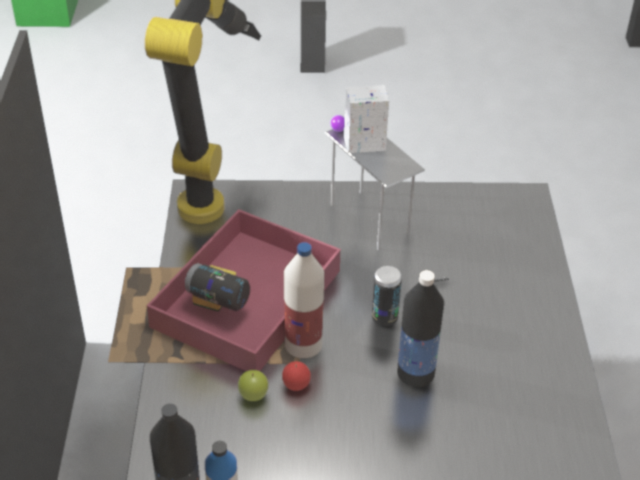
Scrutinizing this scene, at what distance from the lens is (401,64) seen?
4.699 meters

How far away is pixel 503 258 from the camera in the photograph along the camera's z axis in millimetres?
2800

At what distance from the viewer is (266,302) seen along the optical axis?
2662 millimetres

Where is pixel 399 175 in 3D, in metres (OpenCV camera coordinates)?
(0.195, -0.158, 2.671)

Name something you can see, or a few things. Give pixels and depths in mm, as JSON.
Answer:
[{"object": "jar", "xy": [217, 286], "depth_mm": 2537}]

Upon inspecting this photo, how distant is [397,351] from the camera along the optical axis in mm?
2558

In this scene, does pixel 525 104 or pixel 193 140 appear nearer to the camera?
pixel 193 140

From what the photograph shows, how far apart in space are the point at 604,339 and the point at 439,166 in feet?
3.290

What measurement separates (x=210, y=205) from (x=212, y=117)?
5.144 feet

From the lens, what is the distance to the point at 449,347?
2570mm

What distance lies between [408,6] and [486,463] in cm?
315.0

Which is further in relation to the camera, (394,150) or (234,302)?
(394,150)

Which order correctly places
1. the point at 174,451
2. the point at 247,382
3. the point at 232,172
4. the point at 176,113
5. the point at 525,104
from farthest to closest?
the point at 525,104, the point at 232,172, the point at 176,113, the point at 247,382, the point at 174,451

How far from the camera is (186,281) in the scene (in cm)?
257.6

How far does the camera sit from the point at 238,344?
8.079 ft

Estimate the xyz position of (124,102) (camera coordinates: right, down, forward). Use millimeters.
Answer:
(-800, -563, 4458)

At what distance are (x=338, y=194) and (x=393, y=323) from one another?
506 millimetres

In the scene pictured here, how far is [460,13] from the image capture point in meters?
5.021
